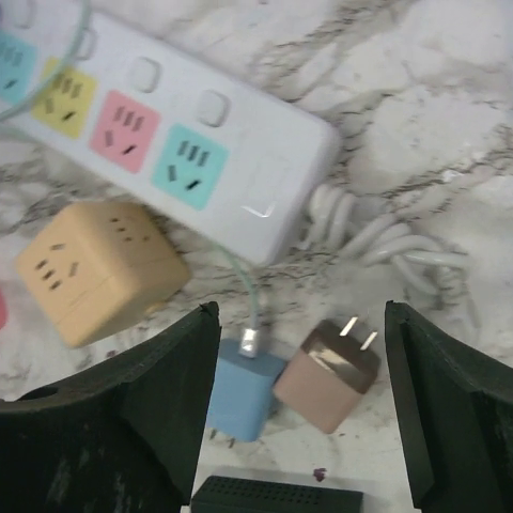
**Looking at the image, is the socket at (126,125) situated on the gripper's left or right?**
left

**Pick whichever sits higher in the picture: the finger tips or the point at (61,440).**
the finger tips

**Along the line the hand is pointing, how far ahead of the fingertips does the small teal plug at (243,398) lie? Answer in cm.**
0.7cm

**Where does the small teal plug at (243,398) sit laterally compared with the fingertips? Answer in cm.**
3.6cm to the left

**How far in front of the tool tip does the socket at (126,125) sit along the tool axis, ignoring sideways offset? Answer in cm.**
11.3cm

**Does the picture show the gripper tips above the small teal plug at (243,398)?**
yes

